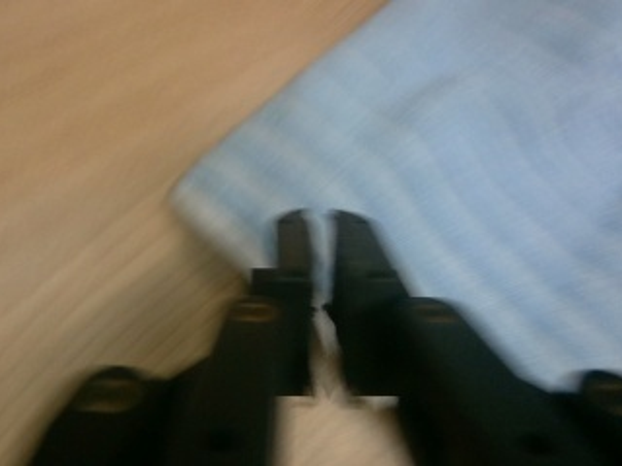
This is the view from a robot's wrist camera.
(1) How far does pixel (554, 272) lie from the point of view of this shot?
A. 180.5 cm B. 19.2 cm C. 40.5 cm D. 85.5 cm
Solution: B
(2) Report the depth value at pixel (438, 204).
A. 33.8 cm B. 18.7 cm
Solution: B
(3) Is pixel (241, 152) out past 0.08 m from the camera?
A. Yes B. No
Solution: A
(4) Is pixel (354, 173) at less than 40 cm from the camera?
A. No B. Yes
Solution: B
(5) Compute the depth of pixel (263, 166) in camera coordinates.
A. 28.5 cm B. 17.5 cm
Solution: B
